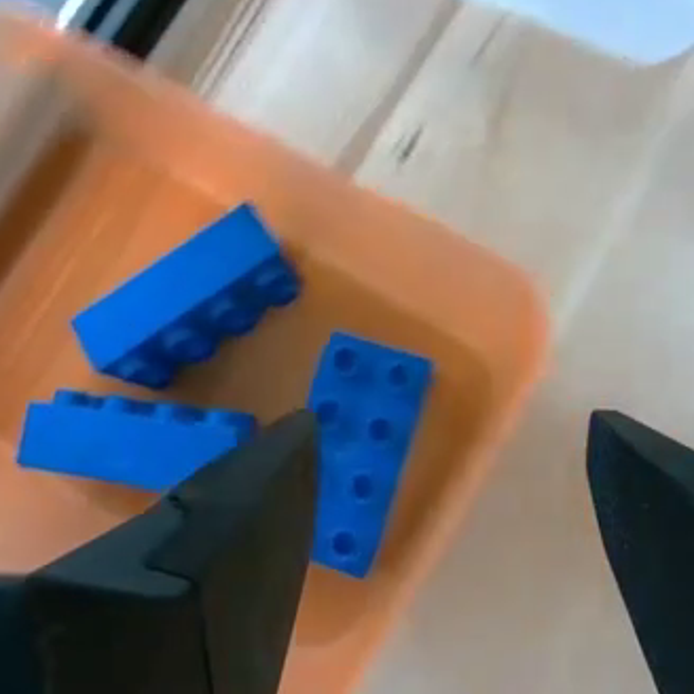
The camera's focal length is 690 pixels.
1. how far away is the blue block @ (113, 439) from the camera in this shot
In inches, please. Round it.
Depth: 7 inches.
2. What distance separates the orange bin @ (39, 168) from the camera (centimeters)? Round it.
I'd estimate 24 centimeters.
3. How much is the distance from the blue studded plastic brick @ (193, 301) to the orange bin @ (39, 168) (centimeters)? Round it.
Just about 9 centimeters.
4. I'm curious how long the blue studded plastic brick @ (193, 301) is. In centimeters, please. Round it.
I'd guess 6 centimeters.
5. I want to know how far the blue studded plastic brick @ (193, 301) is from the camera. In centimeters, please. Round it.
Somewhere near 20 centimeters.
